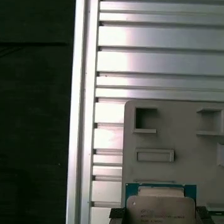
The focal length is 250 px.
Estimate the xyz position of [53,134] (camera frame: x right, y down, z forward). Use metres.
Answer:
(-0.282, 0.111, 1.269)

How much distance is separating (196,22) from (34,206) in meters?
1.174

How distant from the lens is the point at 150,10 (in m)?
0.391

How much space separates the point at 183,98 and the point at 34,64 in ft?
3.548

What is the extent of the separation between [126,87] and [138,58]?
0.049 meters

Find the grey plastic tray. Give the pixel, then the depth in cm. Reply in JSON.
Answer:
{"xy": [196, 156], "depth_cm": 35.9}

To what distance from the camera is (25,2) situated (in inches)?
52.93

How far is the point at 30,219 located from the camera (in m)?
1.252

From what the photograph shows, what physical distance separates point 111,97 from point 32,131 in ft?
3.221

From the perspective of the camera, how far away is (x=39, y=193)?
1.255 meters

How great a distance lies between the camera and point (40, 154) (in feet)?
4.166

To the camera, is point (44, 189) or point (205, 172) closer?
point (205, 172)

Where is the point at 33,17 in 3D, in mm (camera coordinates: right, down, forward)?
(-394, -478, 1332)

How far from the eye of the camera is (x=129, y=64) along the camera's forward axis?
1.275 ft

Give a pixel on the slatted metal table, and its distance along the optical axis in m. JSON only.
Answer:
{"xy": [196, 42], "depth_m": 0.377}

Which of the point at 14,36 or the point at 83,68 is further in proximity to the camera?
the point at 14,36

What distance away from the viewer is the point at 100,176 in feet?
1.262

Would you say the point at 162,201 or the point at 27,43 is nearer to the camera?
the point at 162,201

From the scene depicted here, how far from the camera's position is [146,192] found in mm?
153
